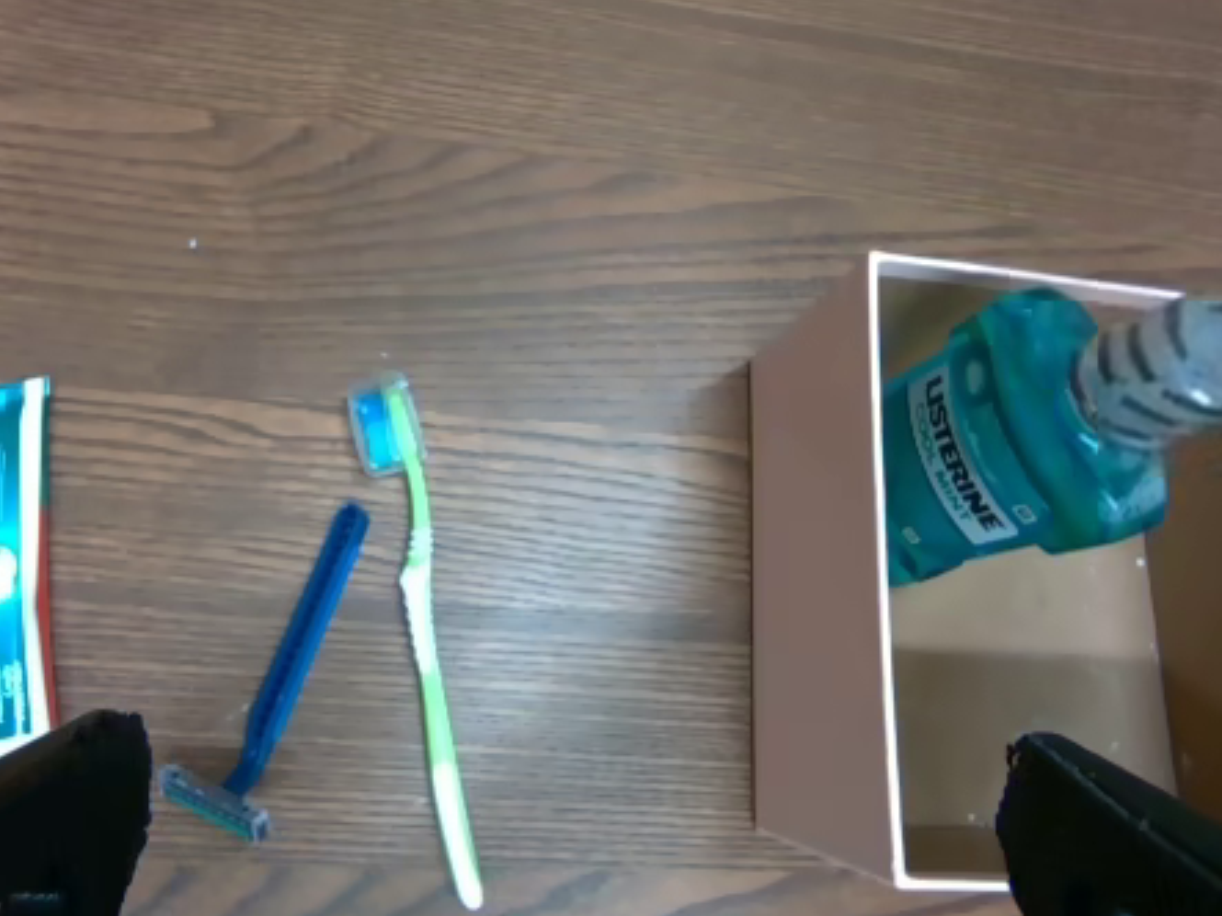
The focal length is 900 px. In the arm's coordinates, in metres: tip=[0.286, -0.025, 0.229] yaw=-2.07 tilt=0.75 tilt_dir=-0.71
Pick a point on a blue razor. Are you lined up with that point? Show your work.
Blue razor: pixel (216, 801)
Going straight down, the gripper lands at: (441, 718)
Error right in the picture ≈ -0.070 m
Error up in the picture ≈ -0.026 m
Picture right, in the arm's axes = (cos(yaw), sin(yaw)) = (cos(-2.07), sin(-2.07)) = (-0.479, -0.878)
Picture up, in the arm's axes = (-sin(yaw), cos(yaw)) = (0.878, -0.479)
Move = error right × picture right + error up × picture up = -0.070 × (-0.479, -0.878) + (-0.026) × (0.878, -0.479) = (0.011, 0.074) m
Goal = tip + move = (0.286, -0.025) + (0.011, 0.074) = (0.297, 0.049) m
Distance to move = √(0.011² + 0.074²) = 0.075 m
Lined up (within 0.02 m)? 0.075 ≥ 0.02, so no
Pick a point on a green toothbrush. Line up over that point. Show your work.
Green toothbrush: pixel (382, 406)
Going straight down, the gripper lands at: (441, 718)
Error right in the picture ≈ -0.028 m
Error up in the picture ≈ 0.111 m
Picture right, in the arm's axes = (cos(yaw), sin(yaw)) = (cos(-2.07), sin(-2.07)) = (-0.479, -0.878)
Picture up, in the arm's axes = (-sin(yaw), cos(yaw)) = (0.878, -0.479)
Move = error right × picture right + error up × picture up = -0.028 × (-0.479, -0.878) + 0.111 × (0.878, -0.479) = (0.111, -0.029) m
Goal = tip + move = (0.286, -0.025) + (0.111, -0.029) = (0.397, -0.054) m
Distance to move = √(0.111² + (-0.029)²) = 0.115 m
Lined up before moving (within 0.02 m)? 0.115 ≥ 0.02, so no
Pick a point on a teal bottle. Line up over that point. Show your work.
Teal bottle: pixel (1030, 420)
Going straight down, the gripper lands at: (441, 718)
Error right in the picture ≈ 0.147 m
Error up in the picture ≈ 0.080 m
Picture right, in the arm's axes = (cos(yaw), sin(yaw)) = (cos(-2.07), sin(-2.07)) = (-0.479, -0.878)
Picture up, in the arm's axes = (-sin(yaw), cos(yaw)) = (0.878, -0.479)
Move = error right × picture right + error up × picture up = 0.147 × (-0.479, -0.878) + 0.080 × (0.878, -0.479) = (0.000, -0.167) m
Goal = tip + move = (0.286, -0.025) + (0.000, -0.167) = (0.286, -0.192) m
Distance to move = √(0.000² + (-0.167)²) = 0.167 m
Lined up before moving (within 0.02 m)? 0.167 ≥ 0.02, so no
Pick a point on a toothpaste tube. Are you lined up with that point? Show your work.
Toothpaste tube: pixel (1, 415)
Going straight down, the gripper lands at: (441, 718)
Error right in the picture ≈ -0.157 m
Error up in the picture ≈ 0.100 m
Picture right, in the arm's axes = (cos(yaw), sin(yaw)) = (cos(-2.07), sin(-2.07)) = (-0.479, -0.878)
Picture up, in the arm's axes = (-sin(yaw), cos(yaw)) = (0.878, -0.479)
Move = error right × picture right + error up × picture up = -0.157 × (-0.479, -0.878) + 0.100 × (0.878, -0.479) = (0.163, 0.090) m
Goal = tip + move = (0.286, -0.025) + (0.163, 0.090) = (0.449, 0.065) m
Distance to move = √(0.163² + 0.090²) = 0.186 m
Lined up (within 0.02 m)? 0.186 ≥ 0.02, so no
